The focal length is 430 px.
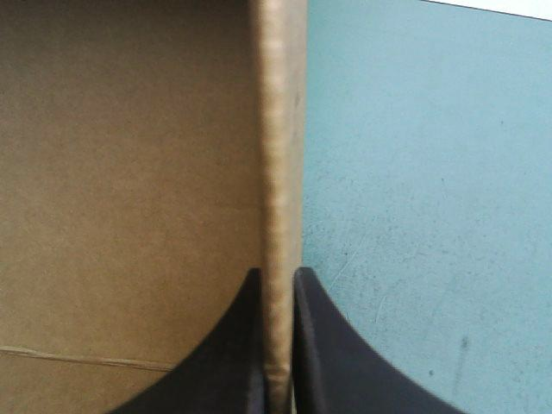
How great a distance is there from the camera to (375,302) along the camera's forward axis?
37.3 centimetres

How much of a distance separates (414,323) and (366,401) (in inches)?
13.06

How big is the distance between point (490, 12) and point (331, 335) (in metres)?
0.511

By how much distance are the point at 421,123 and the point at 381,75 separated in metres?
0.070

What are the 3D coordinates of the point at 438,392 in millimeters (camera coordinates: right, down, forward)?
(131, 165, 345)

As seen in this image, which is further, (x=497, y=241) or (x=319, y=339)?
(x=497, y=241)

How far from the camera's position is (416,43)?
473mm

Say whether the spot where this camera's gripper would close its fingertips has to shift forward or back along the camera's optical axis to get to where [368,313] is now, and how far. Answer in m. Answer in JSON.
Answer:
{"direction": "forward", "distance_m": 0.248}

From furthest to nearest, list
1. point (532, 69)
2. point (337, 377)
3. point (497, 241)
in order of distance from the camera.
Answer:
point (532, 69) → point (497, 241) → point (337, 377)

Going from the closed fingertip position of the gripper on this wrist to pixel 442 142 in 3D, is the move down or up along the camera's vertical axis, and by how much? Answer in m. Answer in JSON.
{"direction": "up", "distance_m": 0.076}

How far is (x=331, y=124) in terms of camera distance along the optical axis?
44.1 centimetres

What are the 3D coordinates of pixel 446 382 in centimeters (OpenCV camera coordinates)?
(13.8, 15.8, 34.7)

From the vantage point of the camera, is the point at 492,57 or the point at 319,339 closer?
the point at 319,339

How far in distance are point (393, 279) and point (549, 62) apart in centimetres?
29.1

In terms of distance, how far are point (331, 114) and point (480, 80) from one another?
159 millimetres

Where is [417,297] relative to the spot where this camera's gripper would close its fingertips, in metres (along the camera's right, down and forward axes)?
(0.122, 0.064, 0.249)

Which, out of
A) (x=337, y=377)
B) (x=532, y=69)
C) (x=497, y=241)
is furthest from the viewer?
(x=532, y=69)

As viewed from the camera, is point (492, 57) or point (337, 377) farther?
point (492, 57)

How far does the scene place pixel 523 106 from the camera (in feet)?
1.423

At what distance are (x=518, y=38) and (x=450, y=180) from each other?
19.2cm

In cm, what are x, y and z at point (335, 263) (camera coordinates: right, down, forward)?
(5.5, 7.0, 38.8)

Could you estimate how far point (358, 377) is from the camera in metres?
0.069

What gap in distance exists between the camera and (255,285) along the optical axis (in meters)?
0.105

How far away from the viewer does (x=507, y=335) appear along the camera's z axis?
1.175 feet

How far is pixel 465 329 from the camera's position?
0.360 m

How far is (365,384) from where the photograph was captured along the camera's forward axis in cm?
6.7

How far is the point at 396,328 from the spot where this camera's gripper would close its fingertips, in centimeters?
27.7
